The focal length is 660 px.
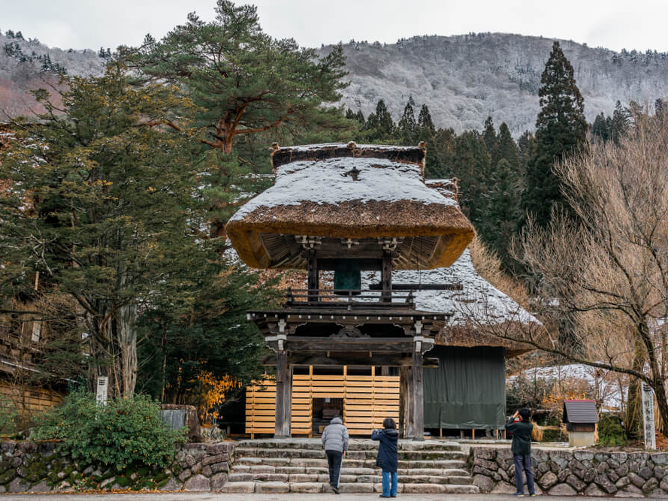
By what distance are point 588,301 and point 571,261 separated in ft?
4.84

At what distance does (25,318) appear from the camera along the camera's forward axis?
1494 cm

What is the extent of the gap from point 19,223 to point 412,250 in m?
8.48

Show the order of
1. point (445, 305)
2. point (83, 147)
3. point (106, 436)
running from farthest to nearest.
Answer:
1. point (445, 305)
2. point (83, 147)
3. point (106, 436)

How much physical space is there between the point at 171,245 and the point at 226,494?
16.5ft

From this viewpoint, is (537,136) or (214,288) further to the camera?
(537,136)

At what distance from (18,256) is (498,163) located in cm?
3264

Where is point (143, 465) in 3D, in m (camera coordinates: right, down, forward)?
(-3.23, 3.63, 11.25)

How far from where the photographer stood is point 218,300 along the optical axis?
630 inches

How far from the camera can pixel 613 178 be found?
13240 mm

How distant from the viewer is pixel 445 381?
778 inches

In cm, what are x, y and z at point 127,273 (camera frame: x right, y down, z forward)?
(-400, 45, 1289)

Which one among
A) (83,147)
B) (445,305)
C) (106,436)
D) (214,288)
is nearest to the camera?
(106,436)

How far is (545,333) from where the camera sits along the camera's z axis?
18.9m

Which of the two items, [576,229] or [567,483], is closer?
[567,483]

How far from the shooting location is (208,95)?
21.4 m

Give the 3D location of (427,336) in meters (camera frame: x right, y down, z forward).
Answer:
(1.95, 1.79, 13.75)

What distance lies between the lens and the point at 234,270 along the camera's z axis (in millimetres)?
18244

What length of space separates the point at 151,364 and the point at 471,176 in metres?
29.6

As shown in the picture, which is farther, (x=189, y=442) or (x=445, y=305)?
(x=445, y=305)

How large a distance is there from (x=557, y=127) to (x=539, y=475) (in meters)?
25.9

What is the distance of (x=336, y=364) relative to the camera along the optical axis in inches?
575

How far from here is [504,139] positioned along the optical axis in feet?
155
